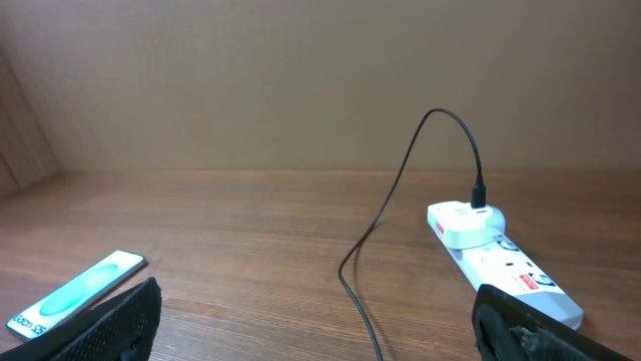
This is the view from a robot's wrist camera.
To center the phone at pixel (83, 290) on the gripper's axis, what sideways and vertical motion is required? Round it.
left by 29 cm and down by 22 cm
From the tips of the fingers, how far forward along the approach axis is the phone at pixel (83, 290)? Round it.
23 cm
